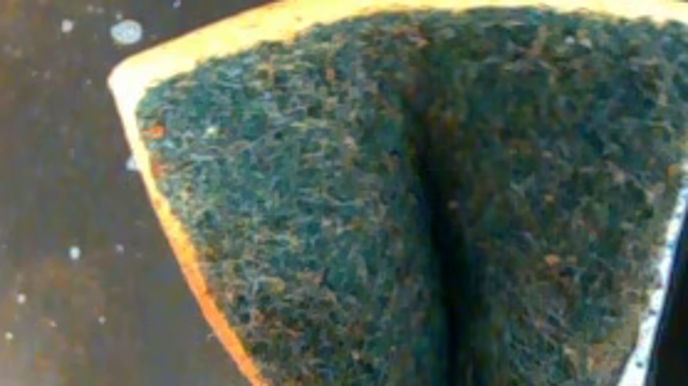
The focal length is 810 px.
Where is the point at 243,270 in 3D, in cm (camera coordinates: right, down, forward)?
(-0.9, 0.7, 7.8)

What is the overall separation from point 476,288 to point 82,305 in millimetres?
110

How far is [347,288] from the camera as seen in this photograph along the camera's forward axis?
7.6 cm

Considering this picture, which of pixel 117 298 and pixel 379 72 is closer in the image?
pixel 379 72

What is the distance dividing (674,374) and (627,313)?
88 millimetres

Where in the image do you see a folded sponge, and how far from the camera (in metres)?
(431, 248), 0.081 metres

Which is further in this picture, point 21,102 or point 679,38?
point 21,102

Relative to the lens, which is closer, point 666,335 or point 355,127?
point 355,127

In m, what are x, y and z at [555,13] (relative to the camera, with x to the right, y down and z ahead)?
(0.020, -0.017, 0.073)

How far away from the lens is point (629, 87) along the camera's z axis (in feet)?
0.235

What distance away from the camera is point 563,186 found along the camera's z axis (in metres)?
0.074

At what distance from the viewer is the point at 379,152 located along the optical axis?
0.077 metres

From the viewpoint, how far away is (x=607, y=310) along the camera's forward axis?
0.244 ft

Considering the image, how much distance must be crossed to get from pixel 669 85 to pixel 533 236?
1.9 cm

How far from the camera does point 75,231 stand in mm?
165

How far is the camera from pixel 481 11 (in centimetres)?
7.4

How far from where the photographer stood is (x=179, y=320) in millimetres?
165

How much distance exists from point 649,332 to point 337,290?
0.103 metres
